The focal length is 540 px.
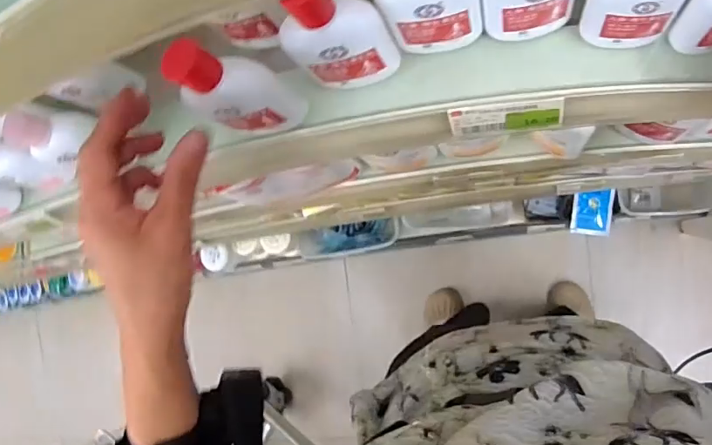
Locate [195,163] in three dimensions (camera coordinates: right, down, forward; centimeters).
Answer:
(-8.7, -3.3, 27.9)

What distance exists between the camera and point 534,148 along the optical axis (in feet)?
1.874

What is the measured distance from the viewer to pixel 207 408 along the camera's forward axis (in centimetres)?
32.6

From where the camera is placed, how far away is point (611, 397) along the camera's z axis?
0.268m

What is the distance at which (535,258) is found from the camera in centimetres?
117.1

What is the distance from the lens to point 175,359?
11.59 inches

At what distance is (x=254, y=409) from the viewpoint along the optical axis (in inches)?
13.46

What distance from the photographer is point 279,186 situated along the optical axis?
23.99 inches

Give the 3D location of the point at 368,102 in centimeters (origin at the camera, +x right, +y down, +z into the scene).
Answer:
(0.7, -8.5, 37.5)

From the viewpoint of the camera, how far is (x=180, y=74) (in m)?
0.270

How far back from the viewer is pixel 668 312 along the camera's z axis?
1.153 metres

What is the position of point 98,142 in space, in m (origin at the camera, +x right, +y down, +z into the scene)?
(-0.145, -0.048, 0.274)
